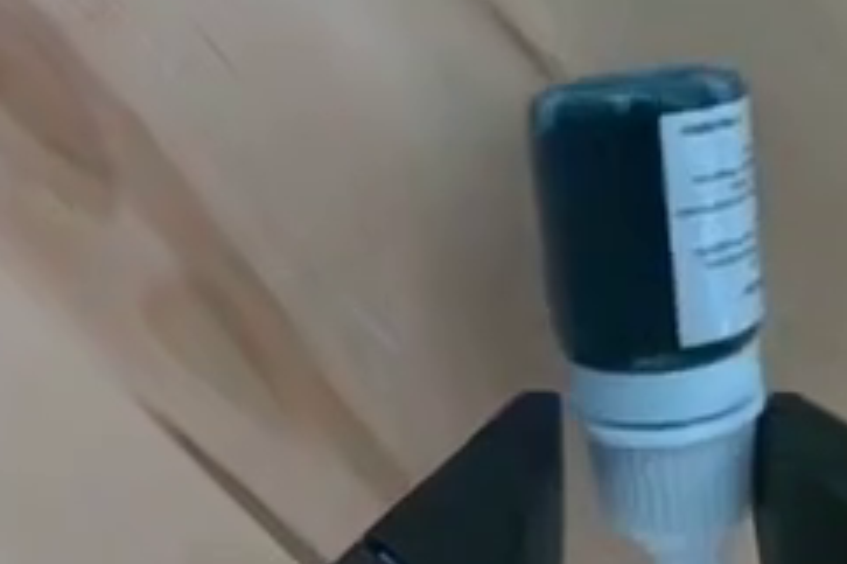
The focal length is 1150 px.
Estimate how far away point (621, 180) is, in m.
0.09
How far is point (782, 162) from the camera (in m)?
0.11
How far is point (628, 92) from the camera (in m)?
0.09
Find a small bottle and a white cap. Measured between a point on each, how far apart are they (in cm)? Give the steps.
Small bottle: at (642, 155), depth ~ 9.2 cm
White cap: at (666, 422), depth ~ 10.0 cm
Offset across the image ~ 2.3 cm
Depth offset = 10.0 - 9.2 = 0.8 cm
Distance = sqrt(offset across the image**2 + depth offset**2) = sqrt(2.3**2 + 0.8**2) = 2.4 cm
